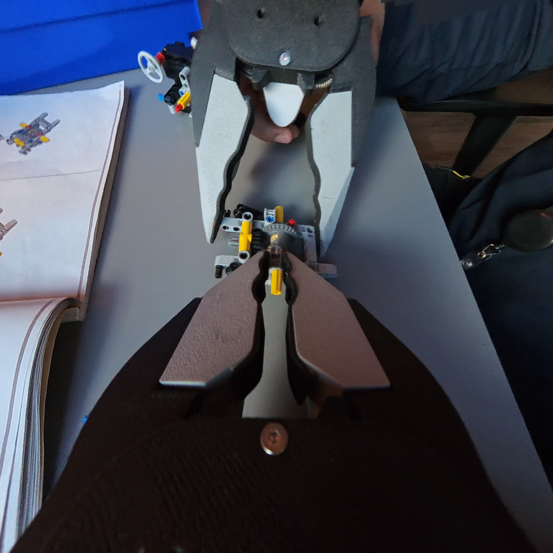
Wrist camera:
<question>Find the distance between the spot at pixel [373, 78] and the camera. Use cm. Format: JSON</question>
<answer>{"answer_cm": 13.3}</answer>
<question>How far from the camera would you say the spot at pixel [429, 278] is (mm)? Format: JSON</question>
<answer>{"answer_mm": 177}</answer>
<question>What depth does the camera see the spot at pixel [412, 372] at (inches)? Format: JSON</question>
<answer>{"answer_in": 2.6}</answer>
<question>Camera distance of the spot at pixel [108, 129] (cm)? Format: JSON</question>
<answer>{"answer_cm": 23.9}</answer>
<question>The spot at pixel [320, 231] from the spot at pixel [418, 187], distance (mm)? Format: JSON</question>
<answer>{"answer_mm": 120}</answer>
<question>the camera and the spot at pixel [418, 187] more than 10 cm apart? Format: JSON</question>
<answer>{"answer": true}</answer>
